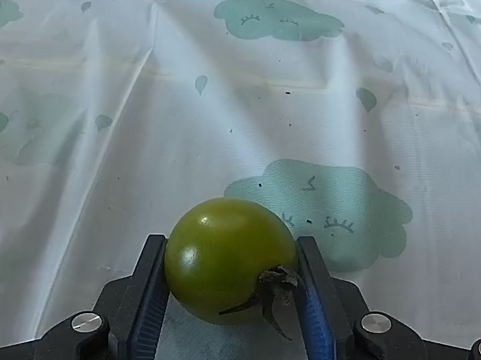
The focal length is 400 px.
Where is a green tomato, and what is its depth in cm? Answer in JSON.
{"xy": [221, 243], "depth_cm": 9.9}
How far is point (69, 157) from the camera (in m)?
0.16
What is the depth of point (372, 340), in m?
0.07
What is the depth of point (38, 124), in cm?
16.9
